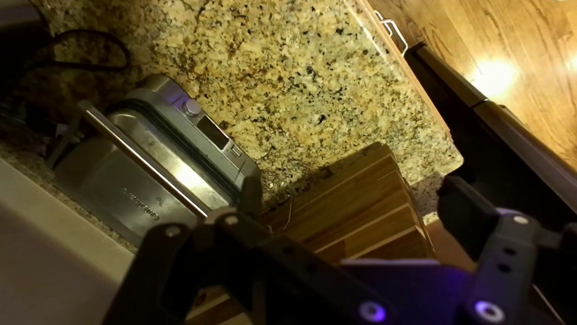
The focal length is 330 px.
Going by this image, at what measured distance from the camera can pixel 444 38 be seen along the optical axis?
1.443 m

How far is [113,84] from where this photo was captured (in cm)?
63.6

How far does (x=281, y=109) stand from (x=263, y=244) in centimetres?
55.6

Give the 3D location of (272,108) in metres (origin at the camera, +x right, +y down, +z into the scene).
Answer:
(-0.034, -0.105, 0.637)

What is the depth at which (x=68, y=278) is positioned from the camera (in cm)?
60.0

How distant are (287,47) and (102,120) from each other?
0.315 meters

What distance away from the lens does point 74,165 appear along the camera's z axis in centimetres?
56.5

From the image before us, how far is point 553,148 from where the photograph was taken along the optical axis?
66.56 inches

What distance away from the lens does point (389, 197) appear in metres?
0.510

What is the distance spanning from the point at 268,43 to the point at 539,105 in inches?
62.42

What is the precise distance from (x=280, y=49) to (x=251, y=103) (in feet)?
0.381

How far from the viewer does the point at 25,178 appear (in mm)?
637

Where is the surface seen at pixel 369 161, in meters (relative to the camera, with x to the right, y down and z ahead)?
(0.150, -0.004, 0.628)

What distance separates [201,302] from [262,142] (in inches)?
13.41

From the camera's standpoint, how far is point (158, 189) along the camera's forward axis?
0.565m

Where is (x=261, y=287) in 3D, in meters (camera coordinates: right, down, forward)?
(-0.009, 0.037, 0.098)

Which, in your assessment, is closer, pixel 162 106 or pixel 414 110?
pixel 162 106

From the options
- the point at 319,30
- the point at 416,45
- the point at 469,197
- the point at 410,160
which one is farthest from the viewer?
the point at 416,45

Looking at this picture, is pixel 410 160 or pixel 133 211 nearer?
pixel 133 211

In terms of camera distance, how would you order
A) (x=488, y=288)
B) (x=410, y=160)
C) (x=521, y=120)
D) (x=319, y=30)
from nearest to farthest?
(x=488, y=288)
(x=319, y=30)
(x=410, y=160)
(x=521, y=120)

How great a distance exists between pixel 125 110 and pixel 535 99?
1.769m

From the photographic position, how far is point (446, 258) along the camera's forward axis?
0.546m

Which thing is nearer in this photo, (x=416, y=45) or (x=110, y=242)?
(x=110, y=242)
